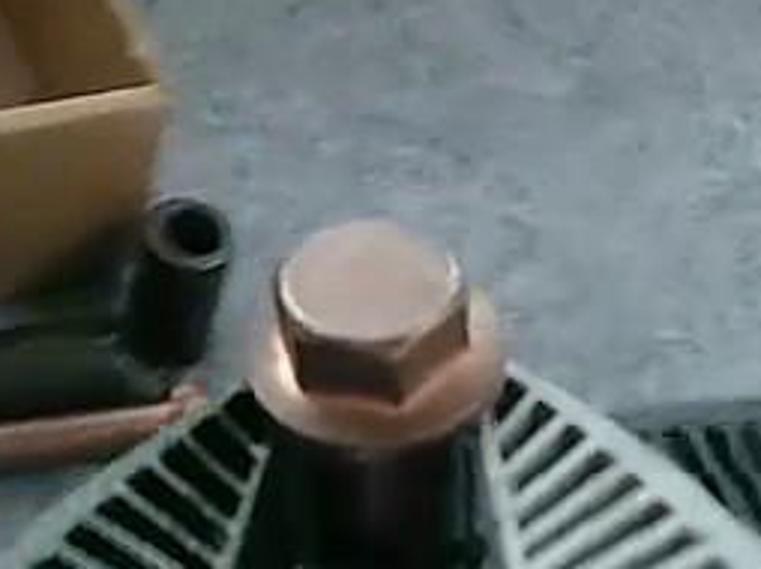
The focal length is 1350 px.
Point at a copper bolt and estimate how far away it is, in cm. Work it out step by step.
Pixel: (381, 357)
Endpoints: (278, 308), (502, 373)
Apparent size = √((502 - 278)² + (373 - 308)²) = 233 px
Real size ≈ 1.9 cm
Depth = focal length · real size / apparent size = 1350 · 1.9 / 233 = 11.0 cm
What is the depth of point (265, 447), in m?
0.110
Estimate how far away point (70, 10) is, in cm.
28.8
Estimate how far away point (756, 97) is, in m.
0.384
